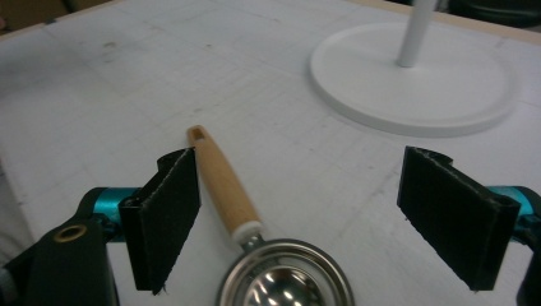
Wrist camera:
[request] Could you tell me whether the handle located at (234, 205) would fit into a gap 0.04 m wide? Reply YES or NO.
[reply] YES
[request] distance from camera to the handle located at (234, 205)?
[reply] 0.179 m
